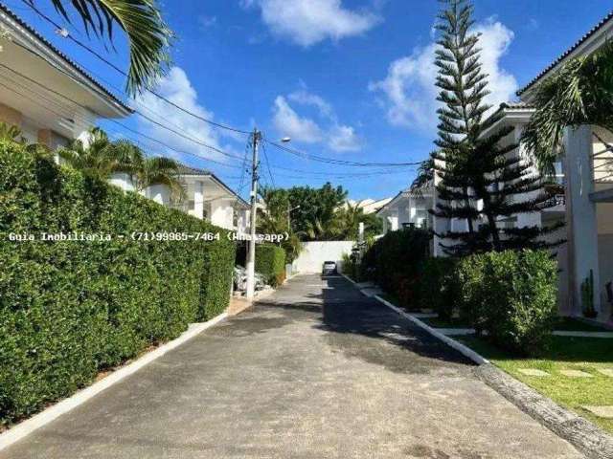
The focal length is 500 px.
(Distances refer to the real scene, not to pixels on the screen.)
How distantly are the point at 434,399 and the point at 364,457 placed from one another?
213cm

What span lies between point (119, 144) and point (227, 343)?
6797mm

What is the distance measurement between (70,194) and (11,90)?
279 inches

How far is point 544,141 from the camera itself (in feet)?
30.1

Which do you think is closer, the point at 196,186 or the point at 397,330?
the point at 397,330

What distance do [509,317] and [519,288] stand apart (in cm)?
52

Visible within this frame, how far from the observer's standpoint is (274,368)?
7.86 m

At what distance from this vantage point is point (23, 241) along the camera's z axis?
4.83 metres

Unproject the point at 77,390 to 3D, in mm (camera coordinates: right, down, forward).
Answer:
(-2797, 1968, 6105)

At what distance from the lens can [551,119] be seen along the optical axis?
9.20 m

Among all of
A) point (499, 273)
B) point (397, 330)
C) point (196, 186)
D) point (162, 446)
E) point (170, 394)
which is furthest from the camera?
point (196, 186)

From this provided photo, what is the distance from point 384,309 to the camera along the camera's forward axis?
17578 mm

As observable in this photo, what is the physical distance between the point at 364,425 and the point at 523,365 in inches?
151

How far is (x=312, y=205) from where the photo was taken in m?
59.9

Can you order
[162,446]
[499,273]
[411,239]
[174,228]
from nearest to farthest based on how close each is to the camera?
[162,446] < [499,273] < [174,228] < [411,239]

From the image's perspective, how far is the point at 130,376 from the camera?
725 cm

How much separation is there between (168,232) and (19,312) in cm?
507

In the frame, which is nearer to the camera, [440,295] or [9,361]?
[9,361]

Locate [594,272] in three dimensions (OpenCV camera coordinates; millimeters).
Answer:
(7810, 1157, 13586)

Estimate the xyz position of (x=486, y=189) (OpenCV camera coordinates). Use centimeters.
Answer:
(511, -113, 1424)

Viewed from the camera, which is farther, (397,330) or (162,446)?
(397,330)

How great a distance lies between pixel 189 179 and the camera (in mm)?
23406

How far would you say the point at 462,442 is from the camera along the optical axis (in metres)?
4.66
